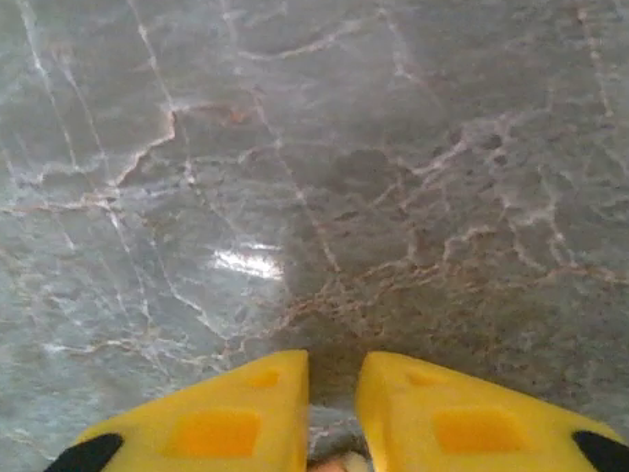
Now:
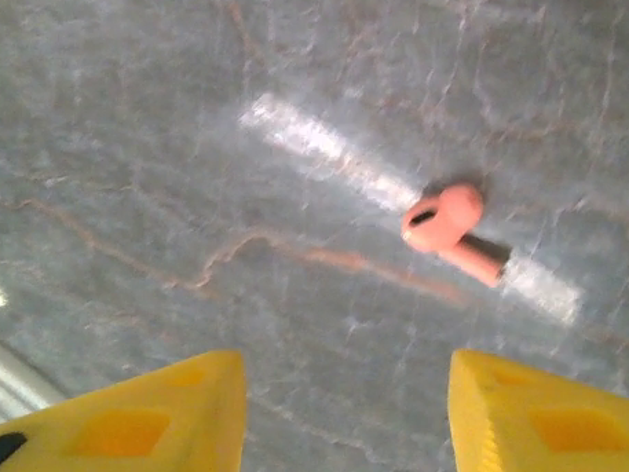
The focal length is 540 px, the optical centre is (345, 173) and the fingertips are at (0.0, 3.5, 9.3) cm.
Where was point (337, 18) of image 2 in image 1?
out of view
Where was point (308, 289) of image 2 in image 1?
out of view
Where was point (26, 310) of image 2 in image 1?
out of view
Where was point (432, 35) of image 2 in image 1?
[93, 245]
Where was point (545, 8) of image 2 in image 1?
[190, 163]
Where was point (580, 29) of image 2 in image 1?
[243, 172]
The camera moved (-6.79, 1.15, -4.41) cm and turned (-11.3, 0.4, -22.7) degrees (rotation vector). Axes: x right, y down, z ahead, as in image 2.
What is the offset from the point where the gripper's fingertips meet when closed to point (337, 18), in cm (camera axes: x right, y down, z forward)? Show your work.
Same point in image 1: out of view, so can't triangulate
Estimated depth: about 15.0 cm
Right of the camera = (x - centre x) * depth / focal length = (337 - 345) * 15.0 / 540 = -0.2 cm
Down from the camera = (y - centre y) * depth / focal length = (18 - 173) * 15.0 / 540 = -4.3 cm
From the fingertips = (right, down, depth) - fingertips = (-0.2, -4.3, 15.0) - (0.0, 3.5, 9.3) = (-0.2, -7.8, 5.7) cm
Would closing now pinch that exact spot? no
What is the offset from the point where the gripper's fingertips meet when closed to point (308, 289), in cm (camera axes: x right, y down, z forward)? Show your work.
Same point in image 1: out of view, so can't triangulate
Estimated depth: about 19.0 cm
Right of the camera = (x - centre x) * depth / focal length = (308 - 345) * 19.0 / 540 = -1.3 cm
Down from the camera = (y - centre y) * depth / focal length = (289 - 173) * 19.0 / 540 = 4.1 cm
From the fingertips = (right, down, depth) - fingertips = (-1.3, 4.1, 19.0) - (0.0, 3.5, 9.3) = (-1.3, 0.6, 9.7) cm
Would closing now pinch that exact spot? no
